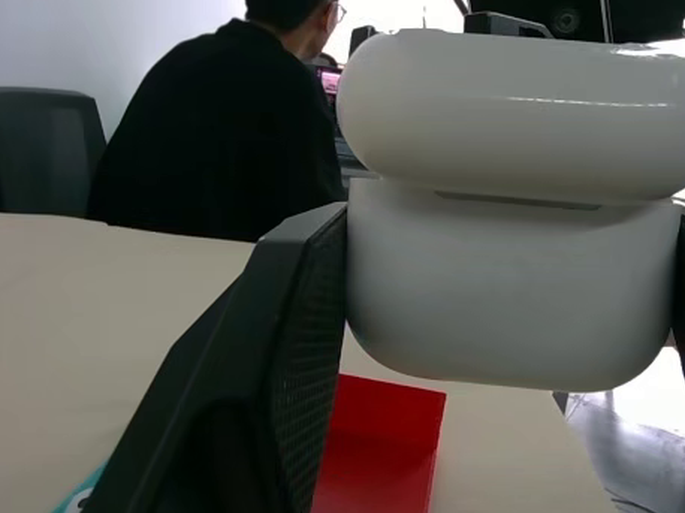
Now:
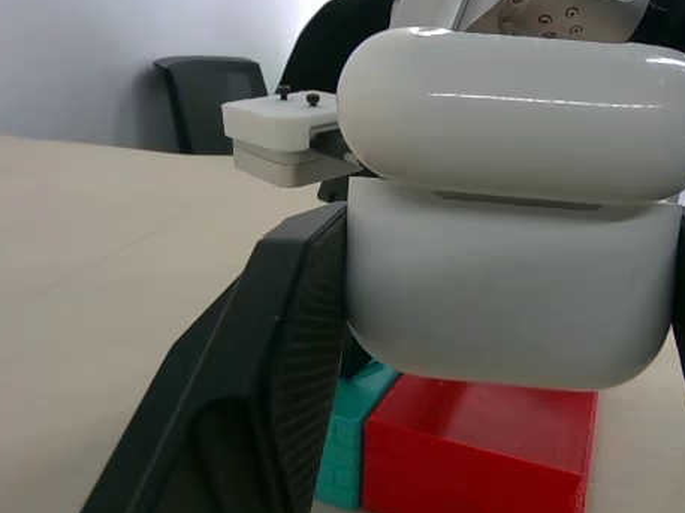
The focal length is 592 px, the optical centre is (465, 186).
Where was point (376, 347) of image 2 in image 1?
on the gripper
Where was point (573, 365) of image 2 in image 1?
on the gripper
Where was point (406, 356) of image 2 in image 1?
on the gripper
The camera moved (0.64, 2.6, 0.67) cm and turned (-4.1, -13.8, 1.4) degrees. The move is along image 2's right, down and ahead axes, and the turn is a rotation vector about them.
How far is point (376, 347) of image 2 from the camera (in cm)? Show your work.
In image 1: it moves with the camera, so can't triangulate
Depth ≈ 9.1 cm
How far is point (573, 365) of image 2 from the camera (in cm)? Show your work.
In image 1: it moves with the camera, so can't triangulate
Depth ≈ 8.7 cm
